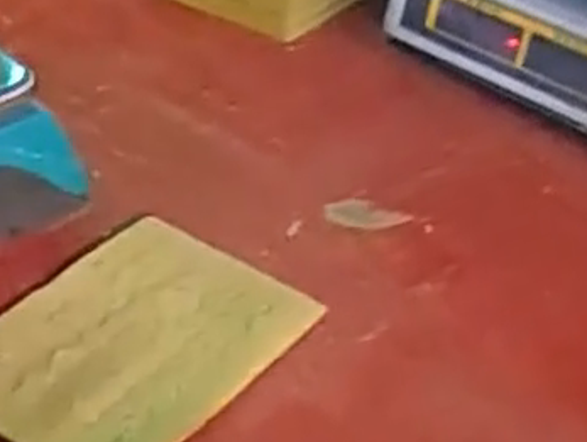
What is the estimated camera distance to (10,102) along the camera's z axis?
537 mm

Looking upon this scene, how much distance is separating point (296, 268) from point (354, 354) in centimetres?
7.2

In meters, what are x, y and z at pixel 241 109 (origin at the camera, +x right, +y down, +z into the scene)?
(-0.034, -0.074, 0.713)

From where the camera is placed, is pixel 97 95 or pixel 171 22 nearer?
pixel 97 95

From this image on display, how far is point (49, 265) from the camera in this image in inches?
23.04

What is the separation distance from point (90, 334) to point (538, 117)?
1.067 ft

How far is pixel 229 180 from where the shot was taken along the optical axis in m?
0.652

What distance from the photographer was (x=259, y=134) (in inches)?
27.30

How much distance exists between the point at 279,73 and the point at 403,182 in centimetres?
14.9

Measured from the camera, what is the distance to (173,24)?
0.800m

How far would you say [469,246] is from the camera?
59.6 centimetres

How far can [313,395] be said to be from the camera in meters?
0.518

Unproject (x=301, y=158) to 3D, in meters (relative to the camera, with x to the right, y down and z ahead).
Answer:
(0.006, -0.040, 0.680)

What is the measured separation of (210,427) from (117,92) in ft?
0.967

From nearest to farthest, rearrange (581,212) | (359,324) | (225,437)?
(225,437)
(359,324)
(581,212)

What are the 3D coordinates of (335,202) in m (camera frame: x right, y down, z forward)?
(0.025, -0.011, 0.638)

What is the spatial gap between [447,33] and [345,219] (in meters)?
0.171

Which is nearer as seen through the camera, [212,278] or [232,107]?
[212,278]

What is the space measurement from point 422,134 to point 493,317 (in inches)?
6.80

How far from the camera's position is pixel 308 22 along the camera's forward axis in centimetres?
80.2

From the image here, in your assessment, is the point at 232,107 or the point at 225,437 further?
the point at 232,107

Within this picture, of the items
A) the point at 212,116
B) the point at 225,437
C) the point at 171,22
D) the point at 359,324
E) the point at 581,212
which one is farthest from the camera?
the point at 171,22

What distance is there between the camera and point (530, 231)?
0.602 metres
